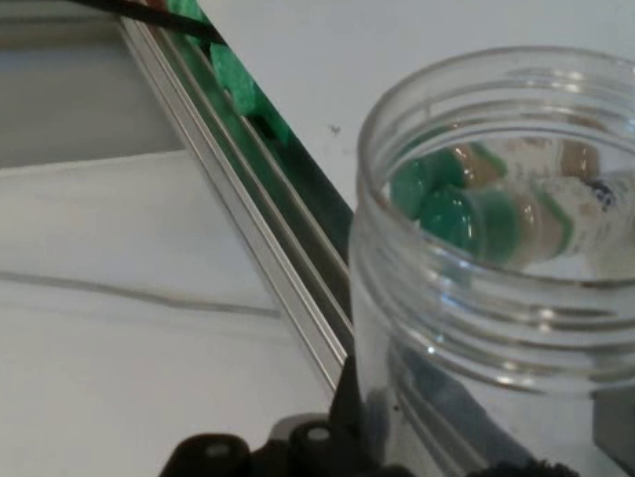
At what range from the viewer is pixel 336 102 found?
22.90 inches

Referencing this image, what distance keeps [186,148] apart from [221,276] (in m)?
0.190

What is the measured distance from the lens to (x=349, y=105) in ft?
1.867

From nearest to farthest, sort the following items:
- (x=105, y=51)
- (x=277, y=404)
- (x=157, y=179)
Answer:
(x=277, y=404) < (x=157, y=179) < (x=105, y=51)

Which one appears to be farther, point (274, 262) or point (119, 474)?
point (274, 262)

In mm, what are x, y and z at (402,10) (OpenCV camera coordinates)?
(51, -135, 496)

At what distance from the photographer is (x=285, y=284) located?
2.408ft

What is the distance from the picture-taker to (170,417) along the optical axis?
675 millimetres

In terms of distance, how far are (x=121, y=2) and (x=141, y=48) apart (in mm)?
243

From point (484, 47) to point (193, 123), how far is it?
51.1 centimetres

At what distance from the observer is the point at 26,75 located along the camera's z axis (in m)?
0.999

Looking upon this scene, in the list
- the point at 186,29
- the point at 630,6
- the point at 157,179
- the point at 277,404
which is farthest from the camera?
the point at 157,179

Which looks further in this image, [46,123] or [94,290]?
[46,123]

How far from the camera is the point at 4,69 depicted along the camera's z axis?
3.275 ft

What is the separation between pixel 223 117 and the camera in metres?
0.885

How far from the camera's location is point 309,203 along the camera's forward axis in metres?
0.806

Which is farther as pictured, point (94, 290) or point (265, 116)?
point (265, 116)

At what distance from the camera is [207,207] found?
87.6 cm

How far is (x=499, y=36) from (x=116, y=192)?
1.770ft

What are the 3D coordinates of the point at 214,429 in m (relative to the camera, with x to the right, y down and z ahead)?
(-0.083, 0.153, 0.668)

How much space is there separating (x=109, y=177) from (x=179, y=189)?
0.074m

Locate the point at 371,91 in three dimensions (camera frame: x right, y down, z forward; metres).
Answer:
(0.035, -0.095, 0.541)
